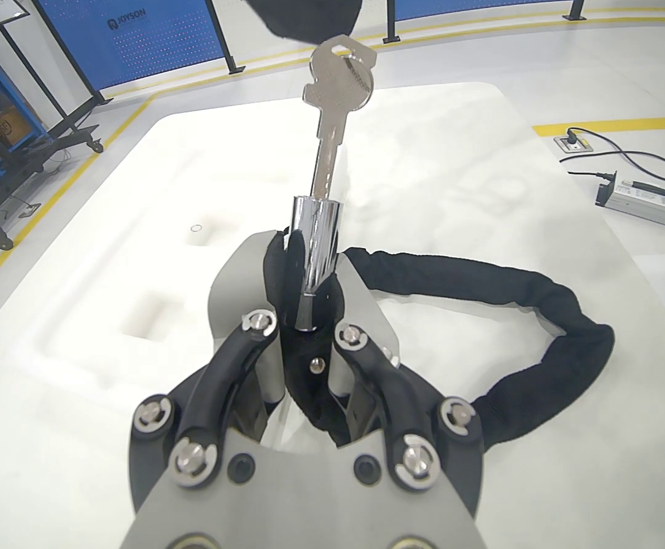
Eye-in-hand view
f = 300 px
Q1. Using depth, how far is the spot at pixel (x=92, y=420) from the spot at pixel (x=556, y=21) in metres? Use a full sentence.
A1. Going straight from the spot at pixel (x=92, y=420) to the spot at pixel (x=556, y=21) covers 3.60 m.

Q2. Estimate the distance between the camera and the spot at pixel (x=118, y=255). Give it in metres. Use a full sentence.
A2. The spot at pixel (x=118, y=255) lies at roughly 0.26 m from the camera.

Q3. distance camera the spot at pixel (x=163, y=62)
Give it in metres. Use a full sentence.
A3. The distance from the camera to the spot at pixel (x=163, y=62) is 2.47 m.

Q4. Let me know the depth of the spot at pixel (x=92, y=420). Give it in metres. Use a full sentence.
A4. Measured from the camera, the spot at pixel (x=92, y=420) is 0.20 m away.

